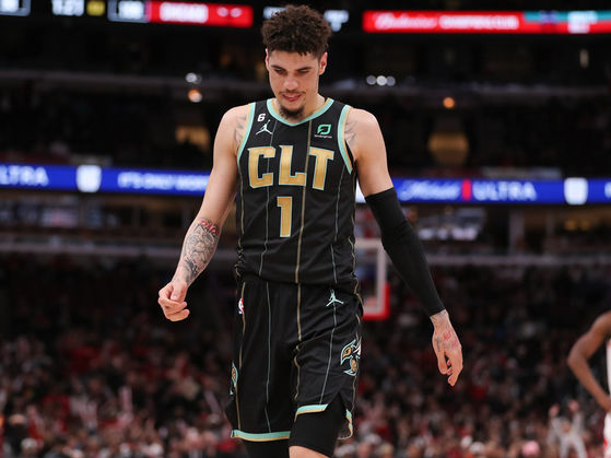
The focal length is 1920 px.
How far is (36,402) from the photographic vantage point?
4180cm

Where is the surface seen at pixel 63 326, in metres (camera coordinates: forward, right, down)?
(52.99, -6.66, 2.68)

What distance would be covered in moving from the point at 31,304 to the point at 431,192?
41.4 feet

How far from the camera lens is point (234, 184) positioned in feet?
29.8

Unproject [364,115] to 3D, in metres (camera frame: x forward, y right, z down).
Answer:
(8.83, 0.27, -0.52)

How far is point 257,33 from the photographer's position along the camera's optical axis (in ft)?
215

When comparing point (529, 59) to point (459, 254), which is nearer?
point (459, 254)

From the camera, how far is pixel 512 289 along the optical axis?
6098cm

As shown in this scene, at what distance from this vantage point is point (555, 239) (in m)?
62.8

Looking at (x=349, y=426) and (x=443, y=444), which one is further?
(x=443, y=444)

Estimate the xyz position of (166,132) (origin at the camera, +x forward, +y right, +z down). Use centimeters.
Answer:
(6920, -500, -346)

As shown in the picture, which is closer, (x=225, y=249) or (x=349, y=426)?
(x=349, y=426)

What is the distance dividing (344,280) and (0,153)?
161ft

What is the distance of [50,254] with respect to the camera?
6261 centimetres

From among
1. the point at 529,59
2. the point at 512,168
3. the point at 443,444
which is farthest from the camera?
the point at 529,59

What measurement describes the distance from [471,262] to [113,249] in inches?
454

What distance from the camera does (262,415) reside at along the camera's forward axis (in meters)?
8.44

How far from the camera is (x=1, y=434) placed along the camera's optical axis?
36201 millimetres

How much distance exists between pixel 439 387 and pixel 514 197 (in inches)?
483

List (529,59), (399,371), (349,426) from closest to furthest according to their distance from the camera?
(349,426) < (399,371) < (529,59)

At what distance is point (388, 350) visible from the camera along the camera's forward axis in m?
53.3

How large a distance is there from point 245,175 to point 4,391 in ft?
110

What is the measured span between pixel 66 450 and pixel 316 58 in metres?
24.6
